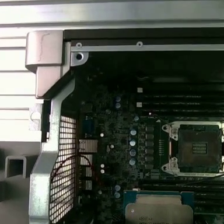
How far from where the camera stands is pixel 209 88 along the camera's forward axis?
1.022ft

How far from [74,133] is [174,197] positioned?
0.176m

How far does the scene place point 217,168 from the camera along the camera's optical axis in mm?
298

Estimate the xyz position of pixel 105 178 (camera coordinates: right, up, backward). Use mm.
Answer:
(-8, -92, -318)

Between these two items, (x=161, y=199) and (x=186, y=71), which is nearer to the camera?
(x=161, y=199)

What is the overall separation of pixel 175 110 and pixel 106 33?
0.556ft

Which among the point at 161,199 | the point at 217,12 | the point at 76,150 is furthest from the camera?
the point at 217,12

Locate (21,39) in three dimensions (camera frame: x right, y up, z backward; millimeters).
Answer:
(-147, 118, -386)

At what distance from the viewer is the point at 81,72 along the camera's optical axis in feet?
0.708

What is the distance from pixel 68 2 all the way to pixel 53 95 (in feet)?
0.792

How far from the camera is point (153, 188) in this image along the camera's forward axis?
1.007 ft

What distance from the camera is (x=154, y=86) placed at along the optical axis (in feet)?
1.044

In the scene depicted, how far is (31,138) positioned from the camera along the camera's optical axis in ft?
1.196

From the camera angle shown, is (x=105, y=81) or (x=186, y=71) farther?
(x=105, y=81)

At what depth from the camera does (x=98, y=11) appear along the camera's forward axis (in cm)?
37.2

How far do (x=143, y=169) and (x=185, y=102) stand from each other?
10.9cm

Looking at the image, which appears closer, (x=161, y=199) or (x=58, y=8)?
(x=161, y=199)

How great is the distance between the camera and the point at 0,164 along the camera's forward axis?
36.2 centimetres

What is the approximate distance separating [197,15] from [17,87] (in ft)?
0.991

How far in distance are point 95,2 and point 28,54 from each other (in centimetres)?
22.1

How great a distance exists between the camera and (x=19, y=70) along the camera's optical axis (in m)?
0.381

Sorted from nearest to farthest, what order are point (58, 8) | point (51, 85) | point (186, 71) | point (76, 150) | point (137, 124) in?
point (51, 85), point (186, 71), point (76, 150), point (137, 124), point (58, 8)

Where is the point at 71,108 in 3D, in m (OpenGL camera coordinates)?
(-0.043, 0.004, -0.254)
